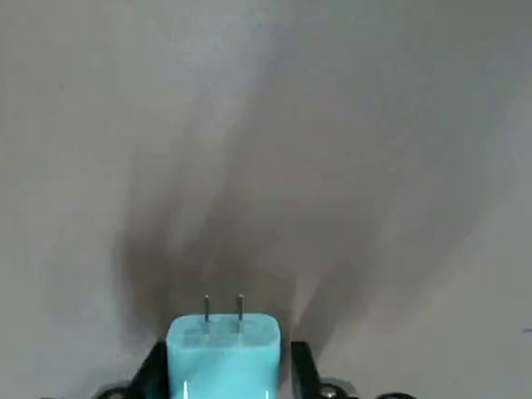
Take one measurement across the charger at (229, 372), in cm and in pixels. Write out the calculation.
True size ≈ 3.9 cm
Edges: (169, 372), (278, 372)
Size in the image = 278 − 169 = 109 px
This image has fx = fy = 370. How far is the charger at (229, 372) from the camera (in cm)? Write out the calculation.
Depth = focal length × true size / size in the image = 370 × 3.9 / 109 = 13.2 cm
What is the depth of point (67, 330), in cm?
15.1
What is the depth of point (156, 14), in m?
0.13
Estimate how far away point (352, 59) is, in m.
0.14
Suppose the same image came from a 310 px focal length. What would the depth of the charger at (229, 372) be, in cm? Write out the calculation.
Depth = focal length × true size / size in the image = 310 × 3.9 / 109 = 11.1 cm
